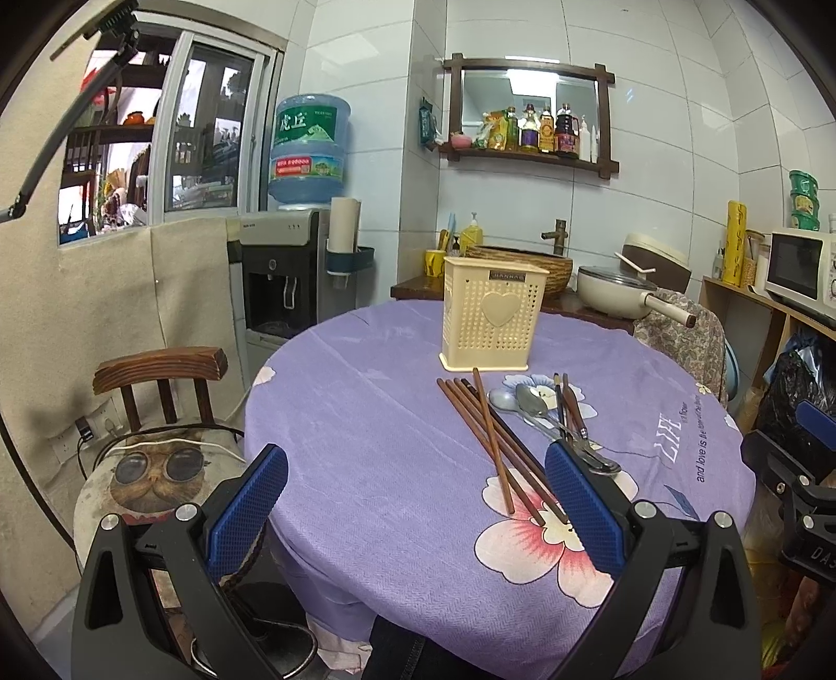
further back: the cream perforated utensil holder or the purple flowered cloth: The cream perforated utensil holder.
the cream perforated utensil holder_width: 137 mm.
